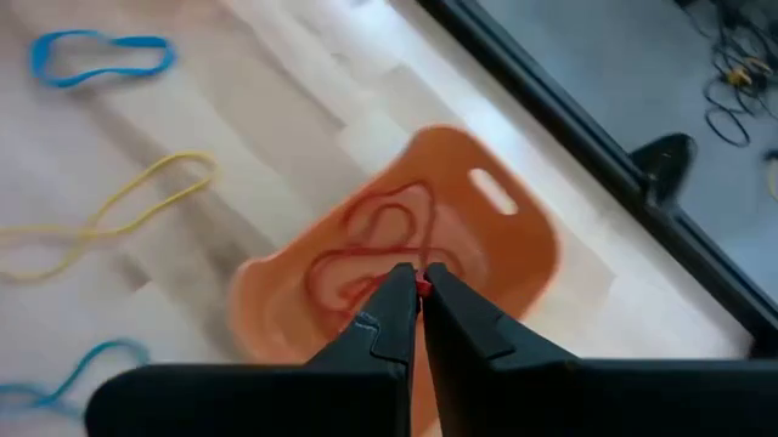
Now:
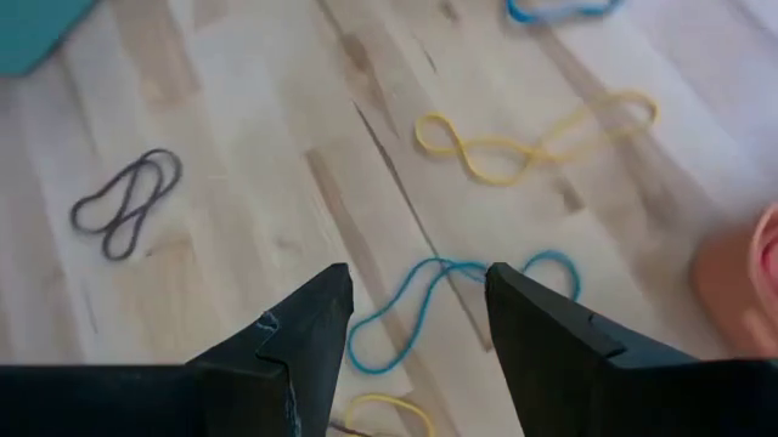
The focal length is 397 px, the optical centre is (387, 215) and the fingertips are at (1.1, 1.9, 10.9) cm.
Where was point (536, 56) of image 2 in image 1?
[83, 126]
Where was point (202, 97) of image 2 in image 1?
out of view
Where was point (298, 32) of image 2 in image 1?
out of view
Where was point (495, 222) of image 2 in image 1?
[39, 325]
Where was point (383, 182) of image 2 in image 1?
out of view
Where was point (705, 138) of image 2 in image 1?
[263, 186]
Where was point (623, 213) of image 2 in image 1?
[191, 275]
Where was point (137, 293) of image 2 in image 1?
out of view
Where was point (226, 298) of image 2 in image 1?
out of view
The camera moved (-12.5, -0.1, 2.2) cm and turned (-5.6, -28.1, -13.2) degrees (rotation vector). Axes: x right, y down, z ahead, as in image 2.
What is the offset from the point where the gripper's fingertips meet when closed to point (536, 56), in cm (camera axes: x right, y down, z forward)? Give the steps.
Same point in image 1: (83, 126)
Lens distortion: small
Corrected for the turn = (83, 126) rotated by (5.6, 28.1, 13.2) degrees = (342, 68)
Shift in x = 342 − 536 = -194 px
Pixels from centre = 342 − 387 = -45 px
Depth = (focal length × move right − pixels from centre × move ahead) ÷ shift = (397 × (-12.5) − (-45) × 2.2) ÷ (-194) = (-4962.5 − (-99)) ÷ (-194) = -4863.5 ÷ (-194) = 25.1 cm
Right of the camera ≈ 9.5 cm
Down from the camera ≈ -10.2 cm
Offset = (right, down, depth) − fingertips = (9.5, -10.2, 25.1) − (1.1, 1.9, 10.9) = (8.4, -12.1, 14.2) cm
Between the fingers? no
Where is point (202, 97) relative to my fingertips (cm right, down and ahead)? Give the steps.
Same point in image 1: out of view, so can't triangulate
Estimated depth ≈ 27.2 cm
Right of the camera ≈ -12.8 cm
Down from the camera ≈ -8.2 cm
Offset = (right, down, depth) − fingertips = (-12.8, -8.2, 27.2) − (1.1, 1.9, 10.9) = (-13.9, -10.1, 16.3) cm
Between the fingers? no
